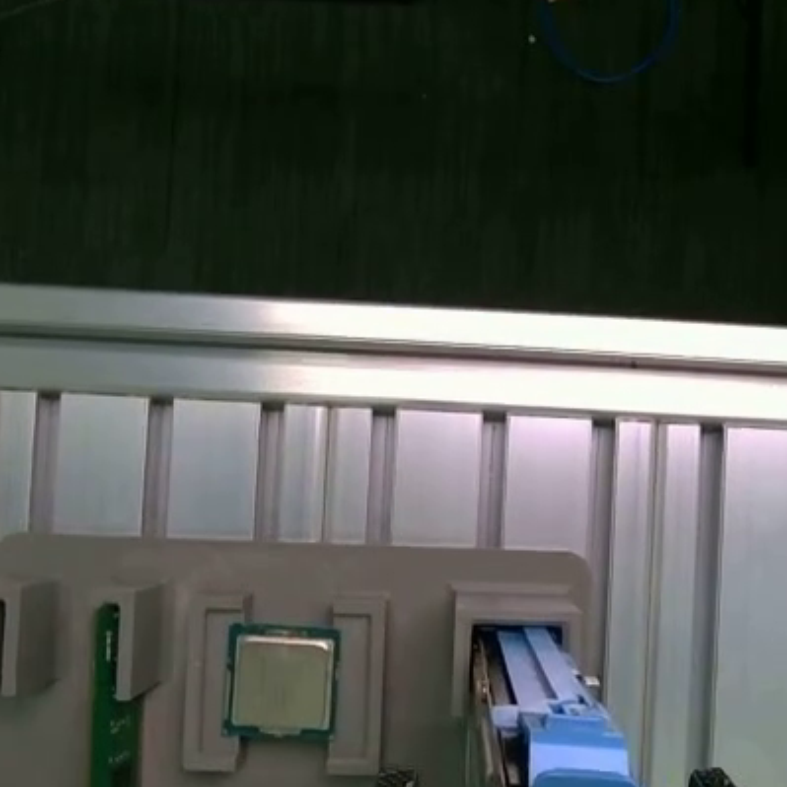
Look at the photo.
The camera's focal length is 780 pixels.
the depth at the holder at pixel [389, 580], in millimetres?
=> about 270 mm
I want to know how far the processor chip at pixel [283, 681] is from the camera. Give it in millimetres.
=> about 256 mm
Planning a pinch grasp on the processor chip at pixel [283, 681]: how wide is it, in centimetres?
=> about 3.6 cm
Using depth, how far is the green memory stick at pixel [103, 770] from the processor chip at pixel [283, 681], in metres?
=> about 0.060 m
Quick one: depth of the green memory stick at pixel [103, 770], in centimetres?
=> about 24.3 cm
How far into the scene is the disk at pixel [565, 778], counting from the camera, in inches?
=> about 4.7 in
